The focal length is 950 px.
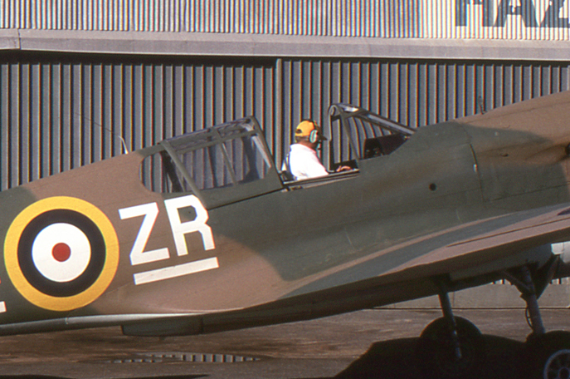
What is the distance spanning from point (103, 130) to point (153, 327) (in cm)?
1174

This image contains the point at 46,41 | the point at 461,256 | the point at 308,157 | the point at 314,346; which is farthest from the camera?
the point at 46,41

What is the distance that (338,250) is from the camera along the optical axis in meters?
8.05

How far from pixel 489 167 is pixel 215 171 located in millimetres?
2393

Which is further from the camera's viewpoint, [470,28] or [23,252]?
[470,28]

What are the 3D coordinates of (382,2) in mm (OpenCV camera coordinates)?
(2050, -3911, 20085)

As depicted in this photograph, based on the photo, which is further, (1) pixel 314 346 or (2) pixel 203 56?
(2) pixel 203 56

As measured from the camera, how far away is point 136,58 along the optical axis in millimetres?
19068

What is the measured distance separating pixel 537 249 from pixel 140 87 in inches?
485

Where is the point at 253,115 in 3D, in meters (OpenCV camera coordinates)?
(-0.64, -1.51, 19.29)

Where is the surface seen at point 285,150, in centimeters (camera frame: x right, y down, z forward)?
(1, -79, 1911)

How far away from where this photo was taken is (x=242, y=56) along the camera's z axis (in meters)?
19.3

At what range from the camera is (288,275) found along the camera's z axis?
786 cm

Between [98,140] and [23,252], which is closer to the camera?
[23,252]

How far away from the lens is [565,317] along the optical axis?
16.9 m

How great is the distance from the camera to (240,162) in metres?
8.10

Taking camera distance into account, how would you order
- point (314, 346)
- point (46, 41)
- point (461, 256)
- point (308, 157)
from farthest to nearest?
point (46, 41) > point (314, 346) > point (308, 157) > point (461, 256)

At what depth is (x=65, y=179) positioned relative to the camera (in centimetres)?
801

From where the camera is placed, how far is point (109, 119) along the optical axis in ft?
62.2

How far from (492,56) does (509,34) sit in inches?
34.4

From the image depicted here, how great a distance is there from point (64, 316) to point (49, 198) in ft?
3.24

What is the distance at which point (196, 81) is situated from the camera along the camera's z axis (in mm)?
19289

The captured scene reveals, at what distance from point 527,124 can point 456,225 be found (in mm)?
1146
